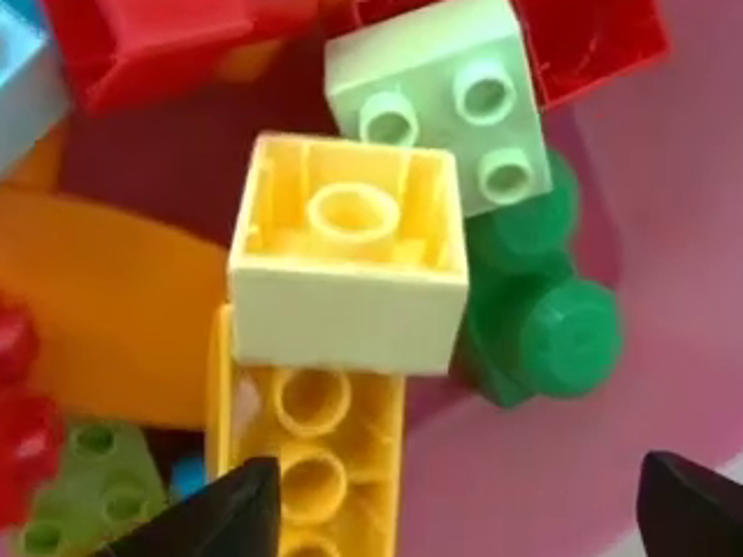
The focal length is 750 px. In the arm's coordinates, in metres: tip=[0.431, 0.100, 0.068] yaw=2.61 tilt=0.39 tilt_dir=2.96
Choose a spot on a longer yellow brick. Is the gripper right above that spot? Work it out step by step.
Longer yellow brick: pixel (305, 486)
Spot straight below the gripper: (402, 429)
Offset right in the picture ≈ -0.016 m
Offset up in the picture ≈ -0.010 m
Picture right, in the arm's axes = (cos(yaw), sin(yaw)) = (cos(2.61), sin(2.61)) = (-0.862, 0.507)
Picture up, in the arm's axes = (-sin(yaw), cos(yaw)) = (-0.507, -0.862)
Move = offset right × picture right + offset up × picture up = -0.016 × (-0.862, 0.507) + (-0.010) × (-0.507, -0.862) = (0.019, 0.001) m
New position = tip + move = (0.431, 0.100) + (0.019, 0.001) = (0.450, 0.101) m
Length of the move = √(0.019² + 0.001²) = 0.019 m
Lined up (within 0.02 m)? 0.019 < 0.02, so yes
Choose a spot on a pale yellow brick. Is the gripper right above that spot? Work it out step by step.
Pale yellow brick: pixel (349, 256)
Spot straight below the gripper: (402, 429)
Offset right in the picture ≈ -0.014 m
Offset up in the picture ≈ 0.032 m
Picture right, in the arm's axes = (cos(yaw), sin(yaw)) = (cos(2.61), sin(2.61)) = (-0.862, 0.507)
Picture up, in the arm's axes = (-sin(yaw), cos(yaw)) = (-0.507, -0.862)
Move = offset right × picture right + offset up × picture up = -0.014 × (-0.862, 0.507) + 0.032 × (-0.507, -0.862) = (-0.004, -0.035) m
New position = tip + move = (0.431, 0.100) + (-0.004, -0.035) = (0.427, 0.065) m
Length of the move = √((-0.004)² + (-0.035)²) = 0.035 m
Lined up (within 0.02 m)? 0.035 ≥ 0.02, so no
